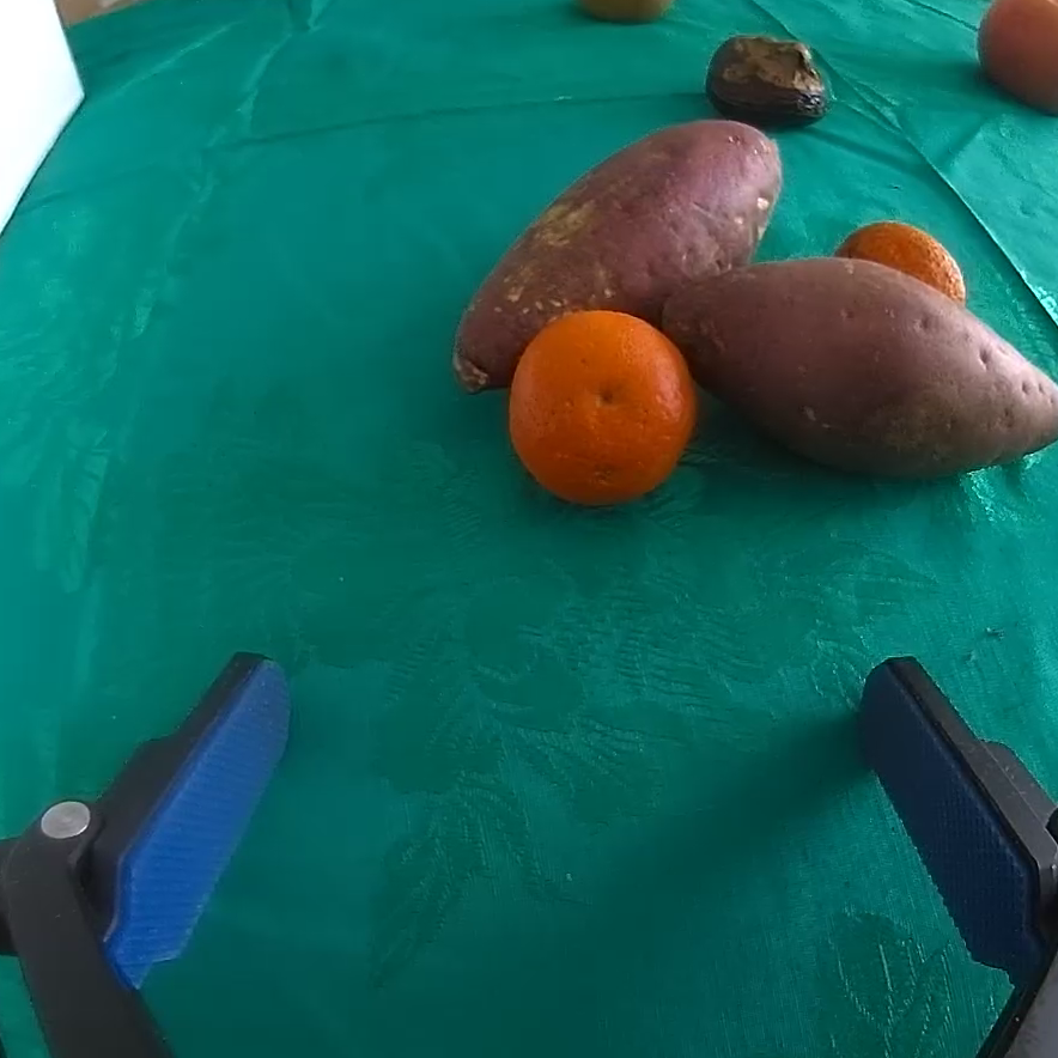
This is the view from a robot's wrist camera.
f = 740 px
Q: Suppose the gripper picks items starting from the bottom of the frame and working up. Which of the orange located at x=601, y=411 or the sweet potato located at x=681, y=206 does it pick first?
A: the orange
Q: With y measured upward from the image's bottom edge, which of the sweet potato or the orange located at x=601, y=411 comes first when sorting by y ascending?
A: the orange
